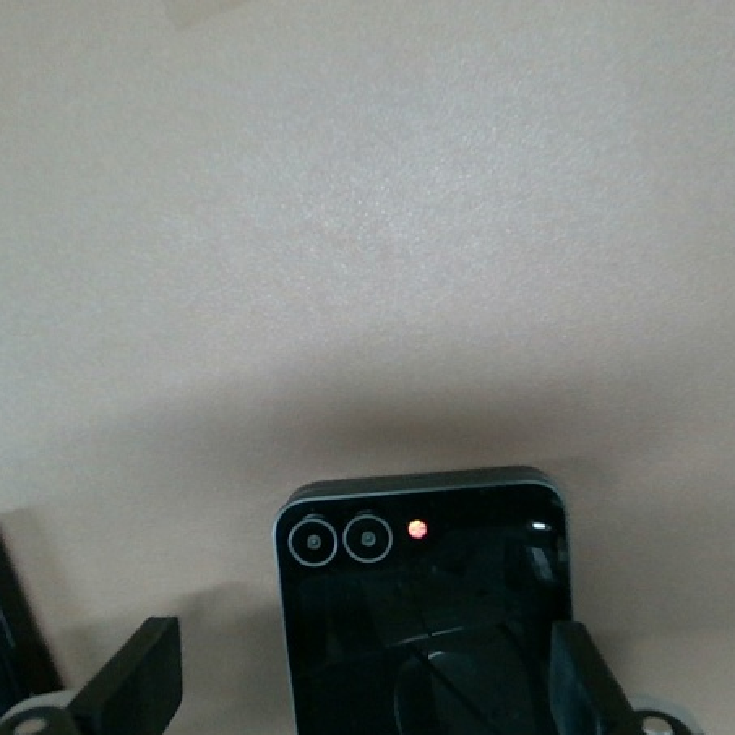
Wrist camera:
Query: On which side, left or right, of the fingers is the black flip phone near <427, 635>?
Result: Right for the black flip phone near <427, 635>.
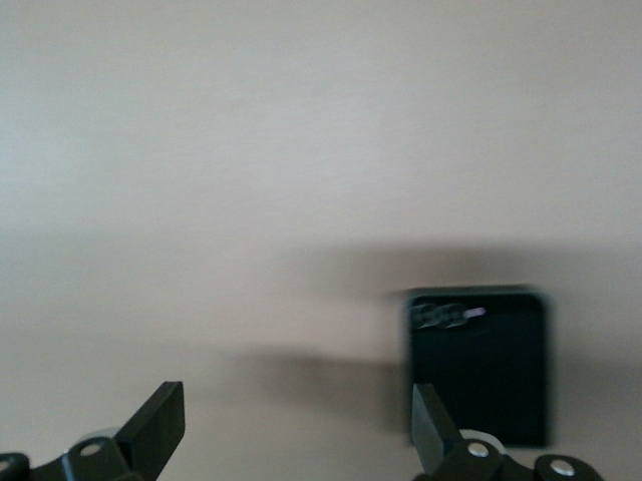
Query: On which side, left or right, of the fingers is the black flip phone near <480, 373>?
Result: Right for the black flip phone near <480, 373>.
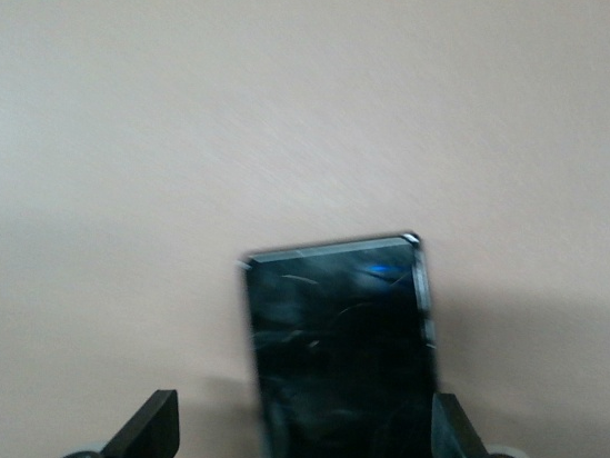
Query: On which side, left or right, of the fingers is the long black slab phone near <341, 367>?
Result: Right for the long black slab phone near <341, 367>.
